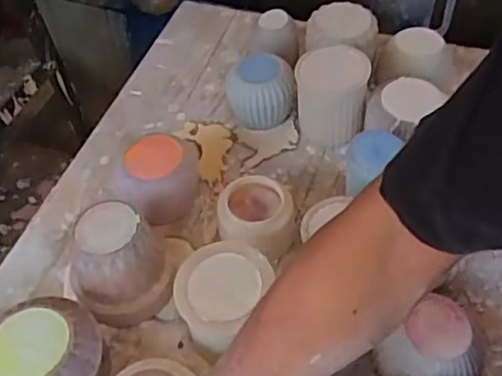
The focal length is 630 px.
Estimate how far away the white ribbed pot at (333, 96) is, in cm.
85.9
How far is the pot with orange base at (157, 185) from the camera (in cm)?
79.3
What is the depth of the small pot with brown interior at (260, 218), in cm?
75.9
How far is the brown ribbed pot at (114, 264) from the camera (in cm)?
71.1
